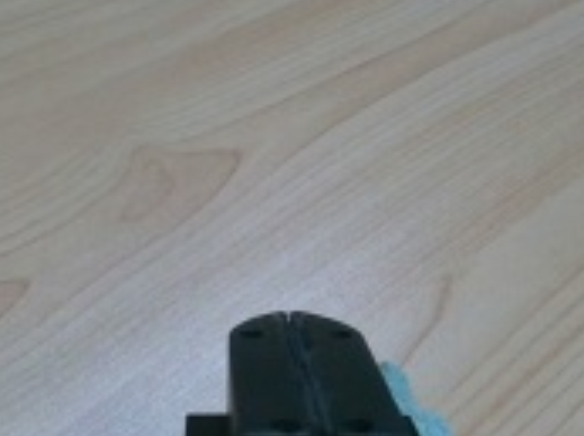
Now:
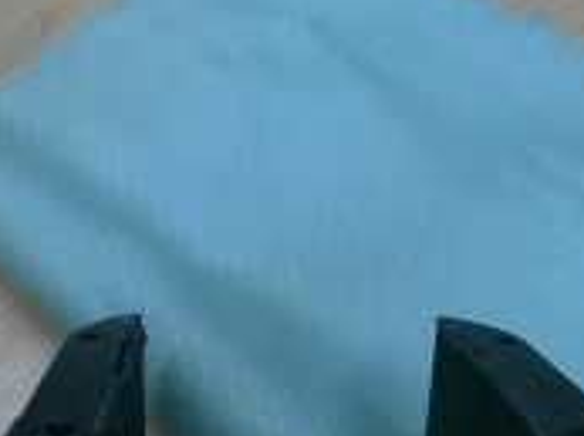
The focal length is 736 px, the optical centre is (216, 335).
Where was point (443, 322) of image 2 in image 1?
on the gripper
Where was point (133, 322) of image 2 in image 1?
on the gripper
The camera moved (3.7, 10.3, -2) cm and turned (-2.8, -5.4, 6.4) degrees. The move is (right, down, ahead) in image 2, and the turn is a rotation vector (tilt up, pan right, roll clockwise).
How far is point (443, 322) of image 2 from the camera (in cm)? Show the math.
Match in image 1: it moves with the camera, so can't triangulate
Estimated depth ≈ 9.4 cm
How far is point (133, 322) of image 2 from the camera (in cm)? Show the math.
Match in image 1: it moves with the camera, so can't triangulate
Estimated depth ≈ 9.8 cm
